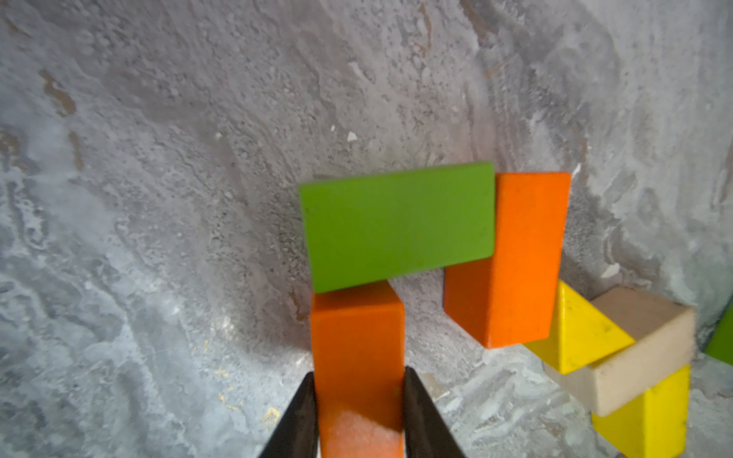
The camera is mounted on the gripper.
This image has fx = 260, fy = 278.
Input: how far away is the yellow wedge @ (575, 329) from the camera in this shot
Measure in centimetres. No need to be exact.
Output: It's roughly 10 cm from the lens.
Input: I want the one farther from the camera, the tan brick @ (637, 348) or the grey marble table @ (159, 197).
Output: The tan brick, by depth.
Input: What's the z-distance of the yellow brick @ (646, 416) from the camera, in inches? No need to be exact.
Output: It's 5 in away.
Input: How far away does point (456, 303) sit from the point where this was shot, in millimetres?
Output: About 107 mm.
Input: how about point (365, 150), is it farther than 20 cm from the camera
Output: no
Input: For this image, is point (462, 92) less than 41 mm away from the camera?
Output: no
